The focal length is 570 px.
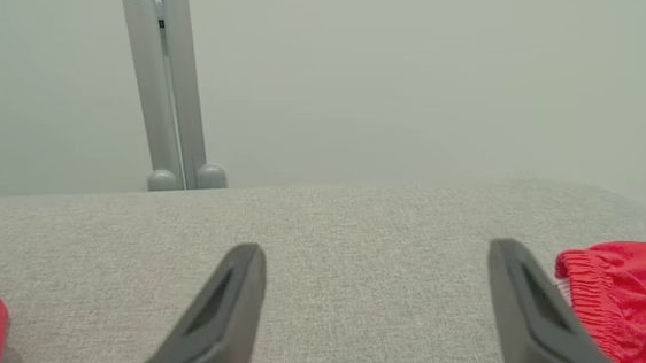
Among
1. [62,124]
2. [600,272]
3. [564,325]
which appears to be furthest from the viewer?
[62,124]

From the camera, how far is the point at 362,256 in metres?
0.36

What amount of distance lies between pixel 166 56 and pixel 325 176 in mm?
231

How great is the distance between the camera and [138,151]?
655 mm

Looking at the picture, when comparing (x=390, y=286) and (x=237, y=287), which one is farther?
(x=390, y=286)

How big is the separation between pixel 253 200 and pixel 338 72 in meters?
0.28

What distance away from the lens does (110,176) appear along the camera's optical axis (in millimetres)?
664

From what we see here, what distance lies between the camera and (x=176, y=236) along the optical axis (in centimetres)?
37.9

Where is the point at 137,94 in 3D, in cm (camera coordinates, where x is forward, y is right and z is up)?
(63.3, -20.1, 9.3)

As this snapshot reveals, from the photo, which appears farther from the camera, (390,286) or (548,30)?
(548,30)

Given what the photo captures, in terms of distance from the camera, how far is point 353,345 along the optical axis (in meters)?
0.28

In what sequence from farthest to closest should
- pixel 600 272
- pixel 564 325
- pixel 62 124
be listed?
pixel 62 124
pixel 600 272
pixel 564 325

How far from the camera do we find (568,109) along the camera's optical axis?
0.75m

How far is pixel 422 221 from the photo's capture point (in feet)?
1.34

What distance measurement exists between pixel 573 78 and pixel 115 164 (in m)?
0.58

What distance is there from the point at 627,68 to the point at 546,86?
123 mm

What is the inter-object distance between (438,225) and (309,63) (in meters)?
0.32

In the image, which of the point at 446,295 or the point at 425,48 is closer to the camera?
the point at 446,295

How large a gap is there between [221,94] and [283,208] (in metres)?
0.27

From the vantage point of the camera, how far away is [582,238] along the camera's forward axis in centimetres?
39.2

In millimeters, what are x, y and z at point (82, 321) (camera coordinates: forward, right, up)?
(299, -126, -73)

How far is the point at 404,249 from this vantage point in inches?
14.54

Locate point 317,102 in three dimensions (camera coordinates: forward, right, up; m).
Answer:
(0.671, -0.005, 0.091)
